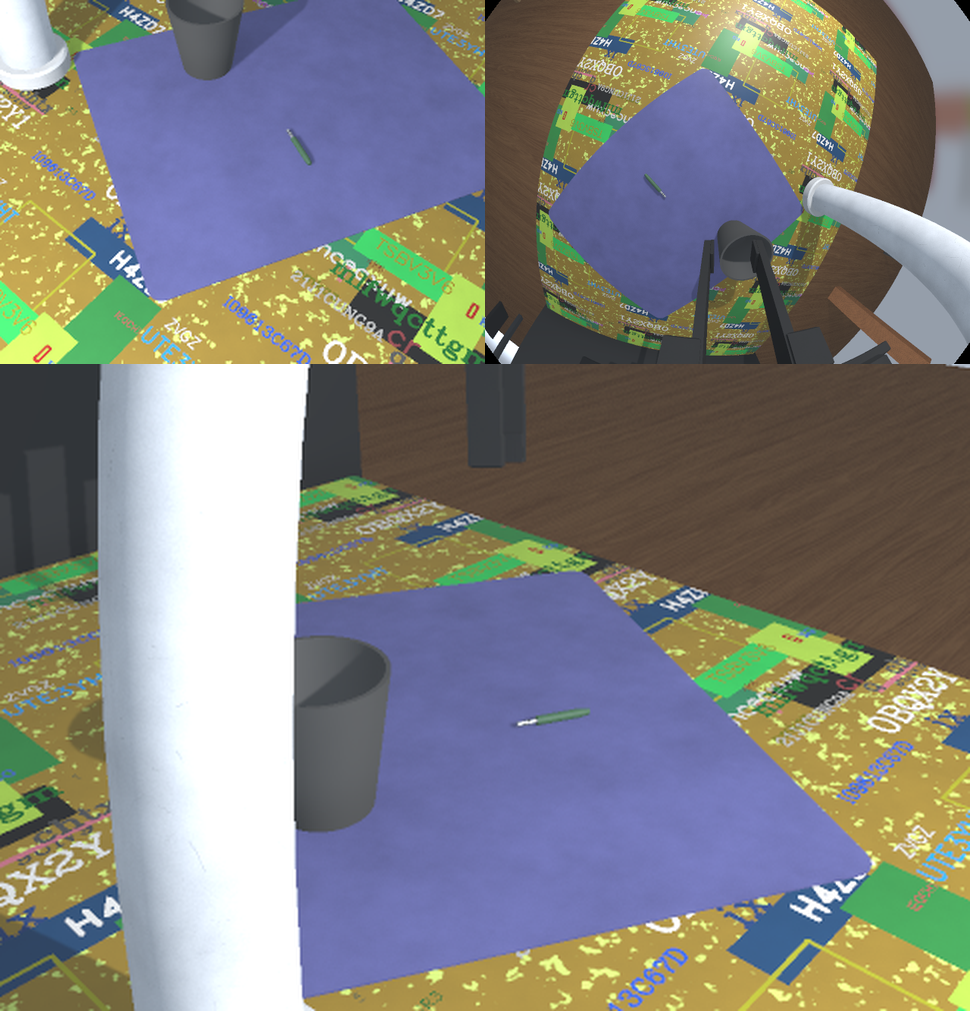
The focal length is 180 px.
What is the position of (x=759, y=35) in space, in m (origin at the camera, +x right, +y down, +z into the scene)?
(0.068, -0.317, 0.297)

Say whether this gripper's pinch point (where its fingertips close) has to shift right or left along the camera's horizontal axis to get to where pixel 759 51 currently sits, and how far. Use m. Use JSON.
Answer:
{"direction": "right", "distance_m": 0.061}

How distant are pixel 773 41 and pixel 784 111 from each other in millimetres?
169

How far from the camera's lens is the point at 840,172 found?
0.40 meters

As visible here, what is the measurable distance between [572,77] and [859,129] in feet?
2.31

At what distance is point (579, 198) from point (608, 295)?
24.1 centimetres

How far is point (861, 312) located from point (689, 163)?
6.448ft

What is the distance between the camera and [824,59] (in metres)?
0.34

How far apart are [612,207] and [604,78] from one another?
24.4cm

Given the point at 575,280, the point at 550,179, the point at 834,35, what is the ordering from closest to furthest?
1. the point at 550,179
2. the point at 575,280
3. the point at 834,35

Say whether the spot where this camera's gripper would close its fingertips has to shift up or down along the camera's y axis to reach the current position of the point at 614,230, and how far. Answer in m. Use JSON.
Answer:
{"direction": "down", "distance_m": 0.045}

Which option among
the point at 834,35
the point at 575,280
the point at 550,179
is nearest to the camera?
the point at 550,179

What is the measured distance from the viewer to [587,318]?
0.968ft

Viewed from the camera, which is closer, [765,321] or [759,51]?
[759,51]

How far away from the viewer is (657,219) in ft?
1.01

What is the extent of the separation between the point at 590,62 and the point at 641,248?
38.6 centimetres

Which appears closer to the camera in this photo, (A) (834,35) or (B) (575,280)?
(B) (575,280)

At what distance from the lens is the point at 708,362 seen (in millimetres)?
377

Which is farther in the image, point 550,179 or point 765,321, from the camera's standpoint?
point 765,321

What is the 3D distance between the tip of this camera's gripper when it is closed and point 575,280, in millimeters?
441

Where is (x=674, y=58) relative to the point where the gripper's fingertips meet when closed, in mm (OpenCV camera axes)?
(-101, -276, 147)

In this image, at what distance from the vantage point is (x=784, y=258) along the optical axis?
0.40 meters

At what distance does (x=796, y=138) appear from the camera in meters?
0.35

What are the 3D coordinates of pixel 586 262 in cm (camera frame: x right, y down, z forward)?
(-30.9, 17.7, 28.3)

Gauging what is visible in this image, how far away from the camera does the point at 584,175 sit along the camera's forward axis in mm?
262

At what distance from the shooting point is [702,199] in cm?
32.3

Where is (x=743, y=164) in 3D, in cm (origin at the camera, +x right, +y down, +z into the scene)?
(2.9, -3.1, 33.1)
